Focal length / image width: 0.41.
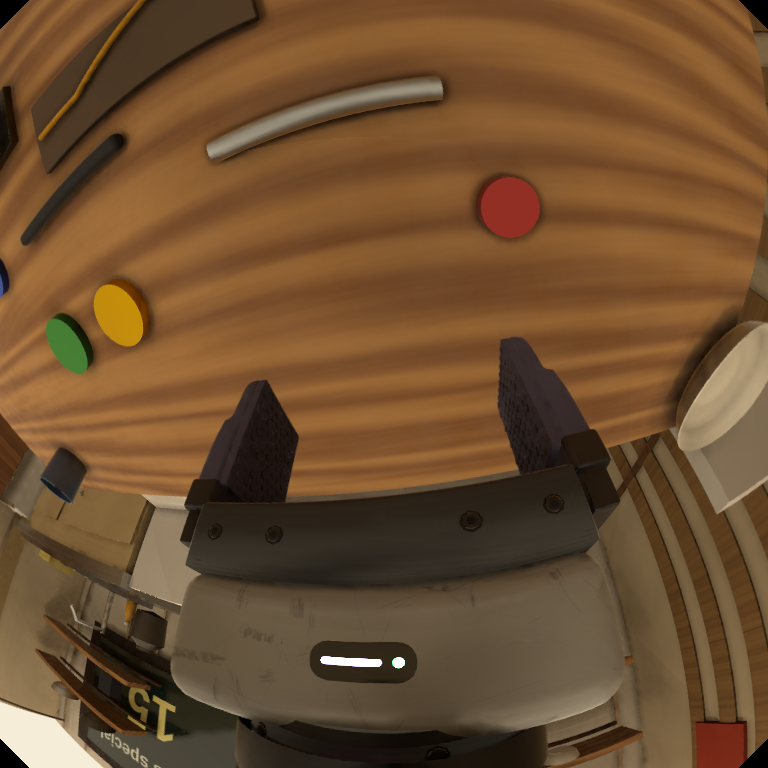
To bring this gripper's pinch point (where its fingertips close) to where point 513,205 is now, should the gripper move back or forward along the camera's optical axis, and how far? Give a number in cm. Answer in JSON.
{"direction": "forward", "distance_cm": 3.0}

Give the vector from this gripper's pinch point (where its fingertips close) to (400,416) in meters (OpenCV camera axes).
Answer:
(0.014, 0.027, 0.166)

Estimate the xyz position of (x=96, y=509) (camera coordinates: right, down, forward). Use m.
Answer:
(-1.468, 0.641, 1.039)

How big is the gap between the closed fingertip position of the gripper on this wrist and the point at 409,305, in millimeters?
111

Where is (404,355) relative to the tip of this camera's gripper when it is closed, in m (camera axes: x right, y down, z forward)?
(0.015, -0.027, 0.120)

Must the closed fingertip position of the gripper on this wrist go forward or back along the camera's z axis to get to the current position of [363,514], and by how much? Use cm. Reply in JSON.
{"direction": "back", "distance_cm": 6.8}

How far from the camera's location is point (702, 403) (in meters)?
0.29

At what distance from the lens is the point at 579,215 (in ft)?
0.56

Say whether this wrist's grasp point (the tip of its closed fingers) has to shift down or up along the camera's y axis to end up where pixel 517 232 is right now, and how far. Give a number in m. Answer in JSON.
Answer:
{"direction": "up", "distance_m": 0.101}

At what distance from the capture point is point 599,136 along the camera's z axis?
5.09 inches

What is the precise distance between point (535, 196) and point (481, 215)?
3.9 centimetres

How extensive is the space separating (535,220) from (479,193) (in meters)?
0.04

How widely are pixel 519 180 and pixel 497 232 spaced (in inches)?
1.48

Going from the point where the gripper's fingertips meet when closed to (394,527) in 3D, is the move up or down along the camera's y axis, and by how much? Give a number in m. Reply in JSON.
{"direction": "down", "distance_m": 0.025}

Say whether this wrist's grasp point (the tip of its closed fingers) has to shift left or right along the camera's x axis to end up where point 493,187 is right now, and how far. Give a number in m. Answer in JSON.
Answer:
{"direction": "right", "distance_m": 0.064}

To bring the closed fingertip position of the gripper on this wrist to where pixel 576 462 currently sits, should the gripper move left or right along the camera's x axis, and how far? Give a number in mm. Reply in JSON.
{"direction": "right", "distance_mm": 46}

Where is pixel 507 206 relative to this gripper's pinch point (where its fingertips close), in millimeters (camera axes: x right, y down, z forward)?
(75, -113, 31)

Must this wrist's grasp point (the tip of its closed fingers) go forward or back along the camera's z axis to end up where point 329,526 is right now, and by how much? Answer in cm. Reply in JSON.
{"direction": "back", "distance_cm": 6.9}

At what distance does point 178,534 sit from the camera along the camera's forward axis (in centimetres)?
94.2

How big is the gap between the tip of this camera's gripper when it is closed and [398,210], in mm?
123
